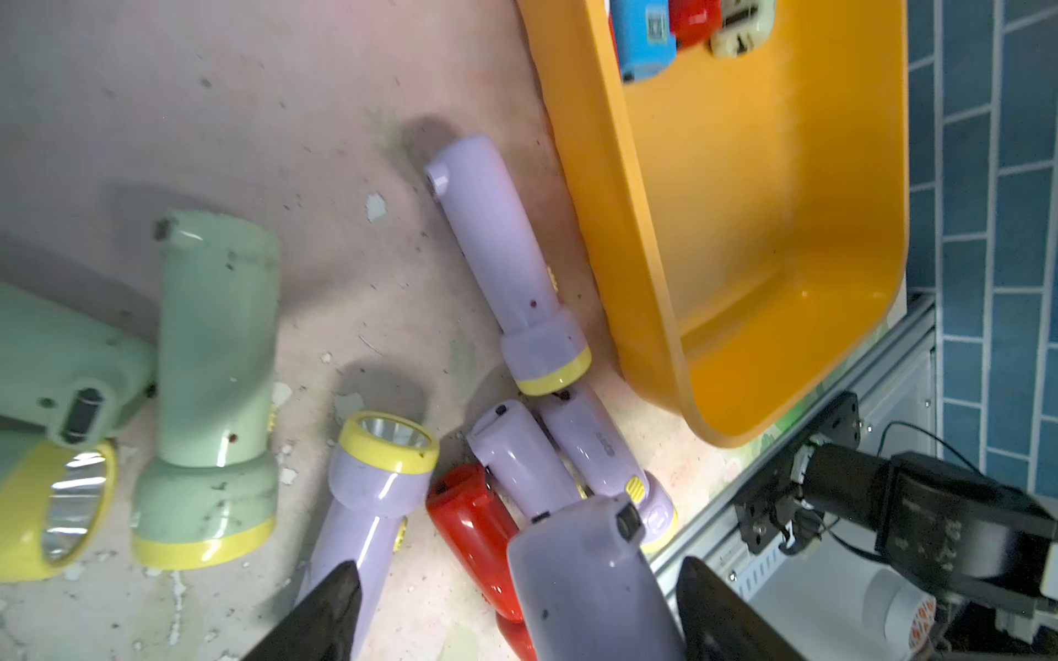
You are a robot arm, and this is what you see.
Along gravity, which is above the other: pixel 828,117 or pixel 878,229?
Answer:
pixel 878,229
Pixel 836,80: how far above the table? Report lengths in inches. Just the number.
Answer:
1.5
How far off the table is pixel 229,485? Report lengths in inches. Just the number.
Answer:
1.6
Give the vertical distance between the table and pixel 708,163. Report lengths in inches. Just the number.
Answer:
0.0
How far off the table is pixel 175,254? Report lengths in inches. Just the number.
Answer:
1.2
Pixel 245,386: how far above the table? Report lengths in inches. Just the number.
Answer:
1.3
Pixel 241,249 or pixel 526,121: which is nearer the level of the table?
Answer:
pixel 526,121
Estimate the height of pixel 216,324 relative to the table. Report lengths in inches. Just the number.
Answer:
1.4
